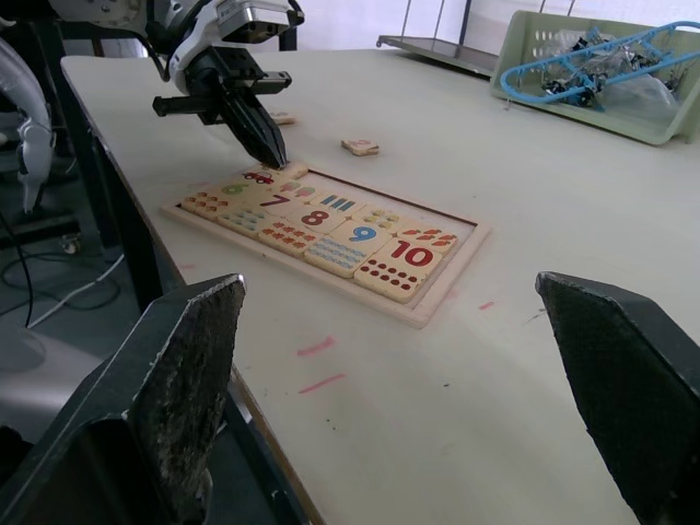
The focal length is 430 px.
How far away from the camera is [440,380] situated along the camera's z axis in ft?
0.630

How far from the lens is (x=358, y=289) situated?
23.9 centimetres

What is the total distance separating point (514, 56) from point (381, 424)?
61.4cm

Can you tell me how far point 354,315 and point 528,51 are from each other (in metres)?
0.585

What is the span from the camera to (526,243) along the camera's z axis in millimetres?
291

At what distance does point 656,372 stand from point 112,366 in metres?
0.080

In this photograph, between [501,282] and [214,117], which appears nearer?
[501,282]

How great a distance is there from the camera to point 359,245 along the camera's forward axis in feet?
0.889

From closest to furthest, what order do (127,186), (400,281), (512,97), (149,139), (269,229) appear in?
(400,281)
(269,229)
(127,186)
(149,139)
(512,97)

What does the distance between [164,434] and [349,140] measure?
40.2cm

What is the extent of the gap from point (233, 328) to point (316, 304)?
0.444 ft

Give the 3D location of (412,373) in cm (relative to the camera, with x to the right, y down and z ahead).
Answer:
(3.0, 5.1, 19.4)

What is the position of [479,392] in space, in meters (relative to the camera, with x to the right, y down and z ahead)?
(0.059, 0.058, 0.187)

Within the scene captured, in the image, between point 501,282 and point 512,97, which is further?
point 512,97

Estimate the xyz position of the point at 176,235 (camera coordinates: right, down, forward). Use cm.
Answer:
(-10.9, -1.6, 27.4)

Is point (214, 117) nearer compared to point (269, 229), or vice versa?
point (269, 229)

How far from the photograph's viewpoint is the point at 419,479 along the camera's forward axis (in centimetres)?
15.4

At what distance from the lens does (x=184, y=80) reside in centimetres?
34.3

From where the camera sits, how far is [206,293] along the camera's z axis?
80 millimetres

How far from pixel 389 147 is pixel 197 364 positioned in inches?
15.08

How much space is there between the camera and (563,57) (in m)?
0.591

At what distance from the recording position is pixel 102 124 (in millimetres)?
435

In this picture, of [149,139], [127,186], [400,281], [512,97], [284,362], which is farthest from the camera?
[512,97]
